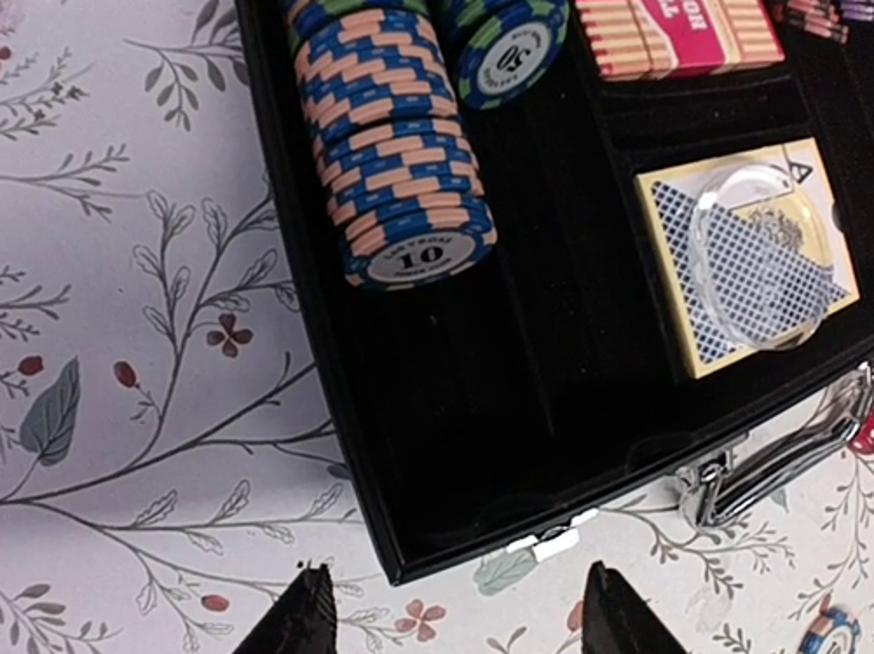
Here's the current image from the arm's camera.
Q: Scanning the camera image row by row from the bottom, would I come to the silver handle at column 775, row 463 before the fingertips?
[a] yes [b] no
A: b
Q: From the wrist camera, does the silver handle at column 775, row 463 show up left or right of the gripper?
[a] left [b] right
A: b
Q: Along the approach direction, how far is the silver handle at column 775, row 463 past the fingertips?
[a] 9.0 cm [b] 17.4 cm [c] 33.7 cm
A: a
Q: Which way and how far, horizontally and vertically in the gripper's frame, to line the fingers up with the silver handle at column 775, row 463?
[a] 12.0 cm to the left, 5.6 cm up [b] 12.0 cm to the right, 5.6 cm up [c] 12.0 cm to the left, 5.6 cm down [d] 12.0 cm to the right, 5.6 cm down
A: d
